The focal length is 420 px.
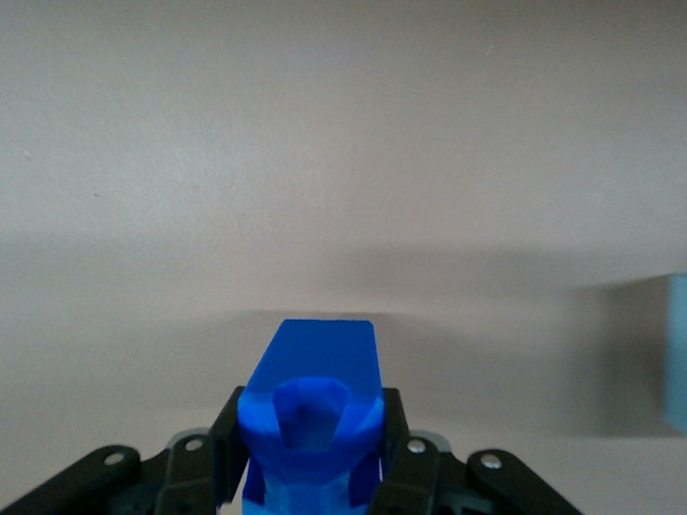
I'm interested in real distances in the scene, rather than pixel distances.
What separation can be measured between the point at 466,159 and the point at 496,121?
0.089ft

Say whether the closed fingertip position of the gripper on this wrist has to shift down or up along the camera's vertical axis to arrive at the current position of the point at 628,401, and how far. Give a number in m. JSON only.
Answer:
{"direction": "down", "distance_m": 0.034}

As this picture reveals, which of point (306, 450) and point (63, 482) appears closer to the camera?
point (63, 482)

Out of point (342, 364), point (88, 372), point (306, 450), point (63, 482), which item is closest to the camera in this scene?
point (63, 482)

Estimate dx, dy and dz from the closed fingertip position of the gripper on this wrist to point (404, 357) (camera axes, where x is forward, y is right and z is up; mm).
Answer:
(95, 43, -7)

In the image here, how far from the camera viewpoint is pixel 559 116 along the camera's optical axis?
9.23 inches

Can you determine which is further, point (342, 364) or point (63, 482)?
point (342, 364)

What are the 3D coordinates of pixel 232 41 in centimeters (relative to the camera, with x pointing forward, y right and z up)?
(23.4, -6.6, 12.4)

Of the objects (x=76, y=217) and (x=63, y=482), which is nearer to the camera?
(x=63, y=482)

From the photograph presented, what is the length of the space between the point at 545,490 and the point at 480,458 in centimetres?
1.6

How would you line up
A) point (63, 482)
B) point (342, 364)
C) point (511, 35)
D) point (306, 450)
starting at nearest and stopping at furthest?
point (63, 482) < point (306, 450) < point (342, 364) < point (511, 35)

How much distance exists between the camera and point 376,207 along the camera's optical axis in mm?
241

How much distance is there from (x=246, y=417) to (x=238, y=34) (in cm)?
20.9

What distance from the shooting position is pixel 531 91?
0.766 feet

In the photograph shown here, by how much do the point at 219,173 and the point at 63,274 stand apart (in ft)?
0.374

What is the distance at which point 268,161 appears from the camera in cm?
24.0

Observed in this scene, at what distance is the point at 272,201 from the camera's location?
0.242 m

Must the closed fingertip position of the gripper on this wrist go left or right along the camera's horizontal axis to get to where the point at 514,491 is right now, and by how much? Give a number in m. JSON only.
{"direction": "right", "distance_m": 0.046}

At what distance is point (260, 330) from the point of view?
25.0 centimetres

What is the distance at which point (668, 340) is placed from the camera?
0.245 m

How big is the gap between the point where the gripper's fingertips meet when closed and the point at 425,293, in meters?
0.111

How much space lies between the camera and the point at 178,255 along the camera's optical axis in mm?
246

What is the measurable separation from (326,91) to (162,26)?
101 mm

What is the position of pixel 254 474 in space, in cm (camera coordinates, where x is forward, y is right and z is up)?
(13.0, -3.0, -6.9)

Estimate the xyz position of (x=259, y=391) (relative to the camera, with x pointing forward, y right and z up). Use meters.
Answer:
(0.139, -0.030, -0.045)

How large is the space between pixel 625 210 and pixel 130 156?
0.291 m

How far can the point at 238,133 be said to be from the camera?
23.9 centimetres
